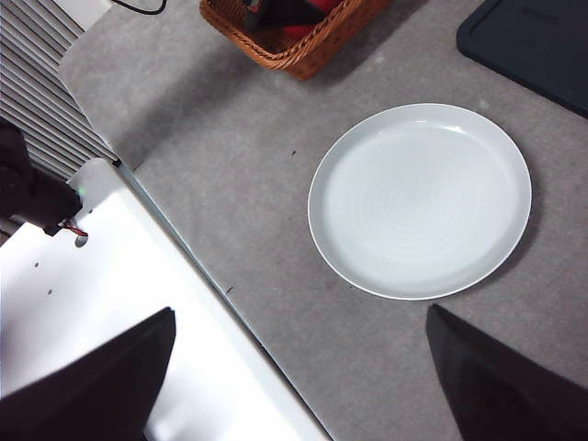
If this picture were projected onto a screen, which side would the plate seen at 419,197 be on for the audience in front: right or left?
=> right
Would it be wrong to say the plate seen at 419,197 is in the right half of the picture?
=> no
